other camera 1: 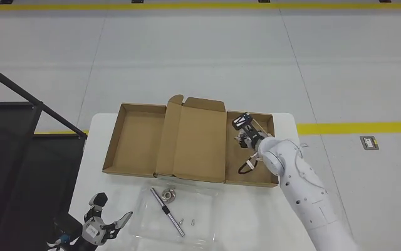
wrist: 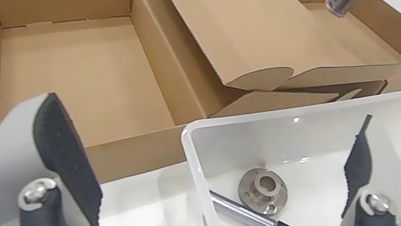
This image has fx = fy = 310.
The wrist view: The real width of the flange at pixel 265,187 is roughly 5.6 cm.
